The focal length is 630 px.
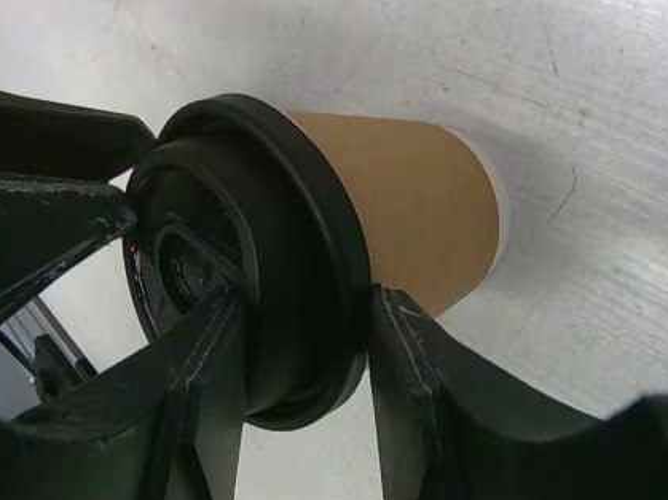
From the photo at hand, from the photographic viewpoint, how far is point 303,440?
1.041 ft

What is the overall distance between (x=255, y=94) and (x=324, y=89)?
4.6 cm

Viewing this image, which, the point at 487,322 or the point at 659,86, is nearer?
the point at 659,86

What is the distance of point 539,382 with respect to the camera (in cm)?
21.6

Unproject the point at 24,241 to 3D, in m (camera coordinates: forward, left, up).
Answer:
(0.164, 0.082, 0.002)

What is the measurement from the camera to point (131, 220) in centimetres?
16.8

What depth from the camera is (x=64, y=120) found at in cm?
19.5

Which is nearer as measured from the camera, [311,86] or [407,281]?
[407,281]

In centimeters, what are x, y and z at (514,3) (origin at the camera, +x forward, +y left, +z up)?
(19.2, -5.6, 7.7)

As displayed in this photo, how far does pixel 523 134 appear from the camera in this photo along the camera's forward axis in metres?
0.200

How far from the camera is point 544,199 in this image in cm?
20.0

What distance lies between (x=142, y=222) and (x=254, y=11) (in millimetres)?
150

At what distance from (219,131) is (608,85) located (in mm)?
112

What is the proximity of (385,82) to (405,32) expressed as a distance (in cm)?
2.0

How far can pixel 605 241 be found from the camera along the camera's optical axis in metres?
0.190

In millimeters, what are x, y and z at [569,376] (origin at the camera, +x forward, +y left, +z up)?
(208, -76, -41)

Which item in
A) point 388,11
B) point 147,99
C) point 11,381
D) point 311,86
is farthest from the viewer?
point 11,381

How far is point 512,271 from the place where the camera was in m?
0.214

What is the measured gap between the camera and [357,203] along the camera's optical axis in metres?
0.145

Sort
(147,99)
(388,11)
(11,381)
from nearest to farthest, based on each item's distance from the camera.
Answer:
(388,11), (147,99), (11,381)

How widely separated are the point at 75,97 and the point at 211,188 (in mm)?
337

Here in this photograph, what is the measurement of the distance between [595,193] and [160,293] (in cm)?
12.9

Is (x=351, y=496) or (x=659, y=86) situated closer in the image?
(x=659, y=86)
